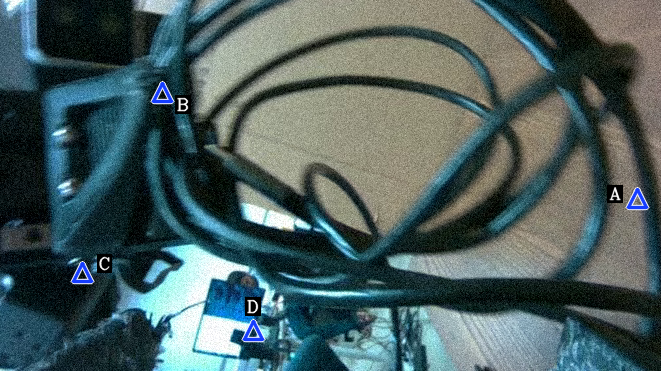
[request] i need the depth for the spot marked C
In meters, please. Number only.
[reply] 0.277
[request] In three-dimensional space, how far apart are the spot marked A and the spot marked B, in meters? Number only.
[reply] 0.469
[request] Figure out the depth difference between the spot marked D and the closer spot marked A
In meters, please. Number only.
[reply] 2.154
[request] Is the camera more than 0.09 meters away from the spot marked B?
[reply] Yes
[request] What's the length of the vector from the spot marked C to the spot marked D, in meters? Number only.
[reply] 2.447
